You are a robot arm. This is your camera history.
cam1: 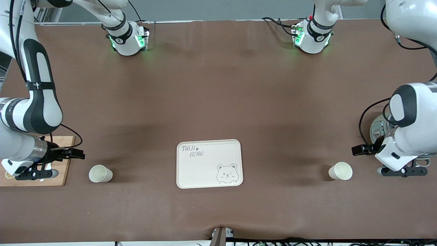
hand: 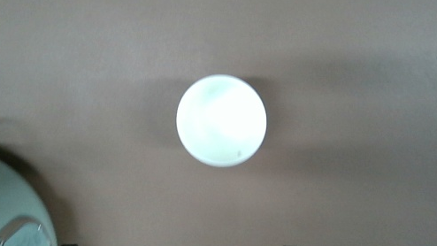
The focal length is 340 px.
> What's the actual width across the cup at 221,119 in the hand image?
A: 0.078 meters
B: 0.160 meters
A
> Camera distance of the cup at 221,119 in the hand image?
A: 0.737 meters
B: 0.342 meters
B
